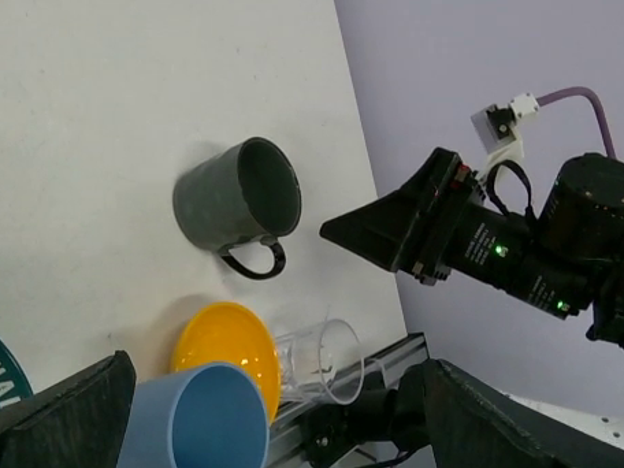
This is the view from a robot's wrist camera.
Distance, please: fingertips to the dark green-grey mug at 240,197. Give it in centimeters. The fingertips are 31.5 centimeters from the dark green-grey mug at 240,197.
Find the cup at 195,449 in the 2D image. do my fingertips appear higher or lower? The fingertips are higher in the 2D image.
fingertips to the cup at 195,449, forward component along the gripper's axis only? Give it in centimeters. I'd say 7.2 centimeters.
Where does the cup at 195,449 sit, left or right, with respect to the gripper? That's left.
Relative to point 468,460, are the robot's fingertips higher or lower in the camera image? The robot's fingertips are higher in the camera image.
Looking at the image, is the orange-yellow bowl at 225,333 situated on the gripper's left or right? Left for the orange-yellow bowl at 225,333.
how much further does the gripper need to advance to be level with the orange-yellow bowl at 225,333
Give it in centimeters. I'd say 20.2 centimeters.
